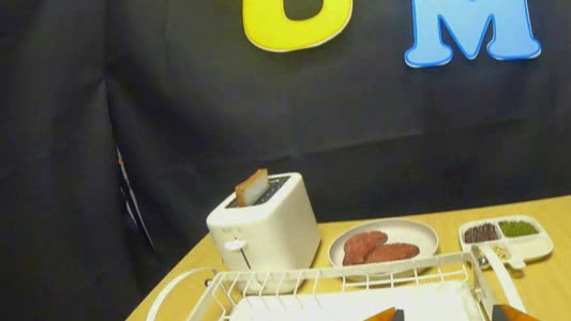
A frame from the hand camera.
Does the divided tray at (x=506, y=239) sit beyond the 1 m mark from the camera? No
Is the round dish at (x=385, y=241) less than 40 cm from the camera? No
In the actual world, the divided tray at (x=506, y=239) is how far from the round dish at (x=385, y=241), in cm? Around 22 cm
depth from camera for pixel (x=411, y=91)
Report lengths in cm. Around 76 cm
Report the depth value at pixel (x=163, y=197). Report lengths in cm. Around 97 cm
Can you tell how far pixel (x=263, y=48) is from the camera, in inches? Around 33 in
